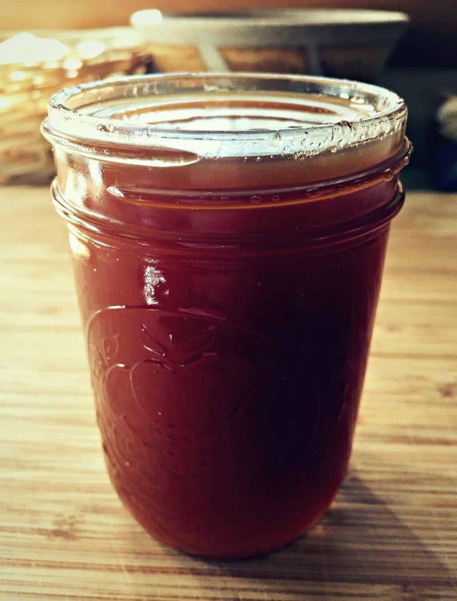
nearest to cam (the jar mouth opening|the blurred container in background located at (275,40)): the jar mouth opening
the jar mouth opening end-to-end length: 79 millimetres
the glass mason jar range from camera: 164 millimetres
